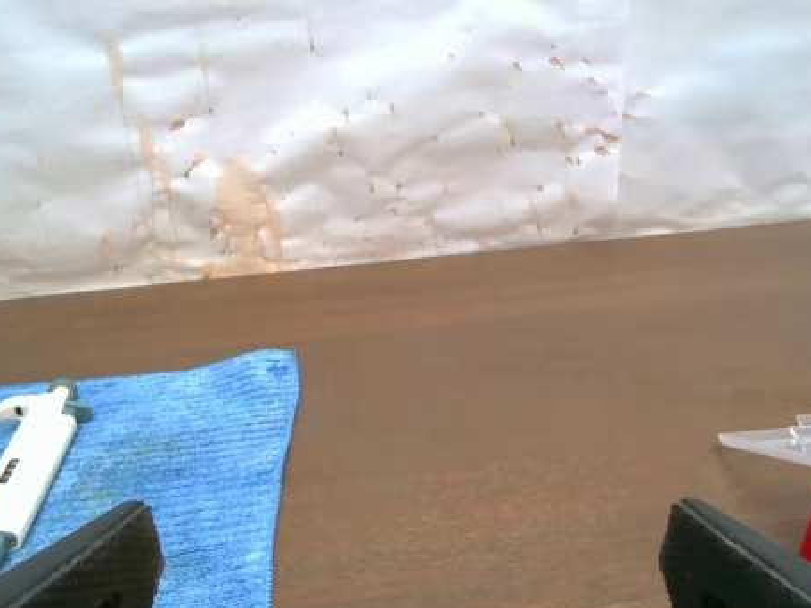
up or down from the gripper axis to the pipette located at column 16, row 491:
down
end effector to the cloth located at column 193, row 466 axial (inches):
8
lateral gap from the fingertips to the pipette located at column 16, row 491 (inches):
left by 9
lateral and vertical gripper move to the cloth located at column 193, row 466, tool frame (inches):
left by 5 and down by 7
